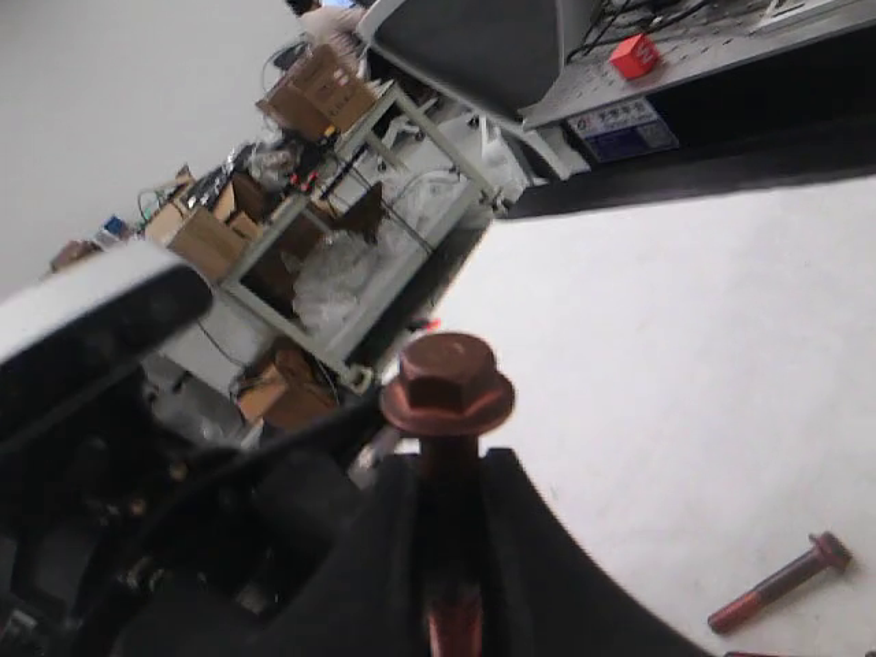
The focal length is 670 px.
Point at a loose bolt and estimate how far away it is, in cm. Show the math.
Position in the image: (780, 589)
Edge pixels: (707, 618), (842, 544)
Size in pixels = √((842 - 707)² + (618 - 544)²) = 154 px
Actual size ≈ 7.4 cm
Distance from the camera = focal length · actual size / size in pixels = 670 · 7.4 / 154 = 32.2 cm
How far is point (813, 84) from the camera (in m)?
0.574
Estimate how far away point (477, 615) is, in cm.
11.1
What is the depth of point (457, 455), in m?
0.102
